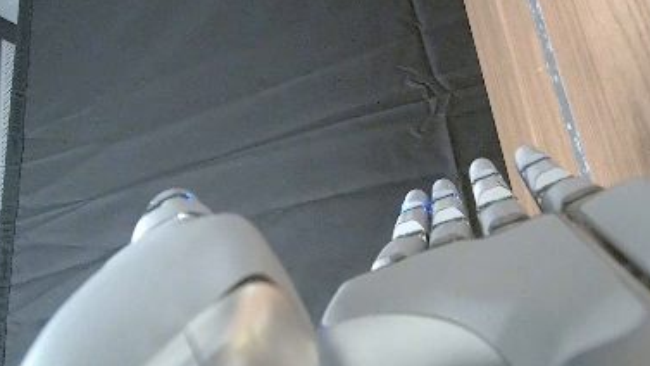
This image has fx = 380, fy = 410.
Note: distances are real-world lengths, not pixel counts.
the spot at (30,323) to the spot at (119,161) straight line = 0.25 meters
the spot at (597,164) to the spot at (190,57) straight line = 0.64 meters
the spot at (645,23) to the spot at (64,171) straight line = 0.81 meters
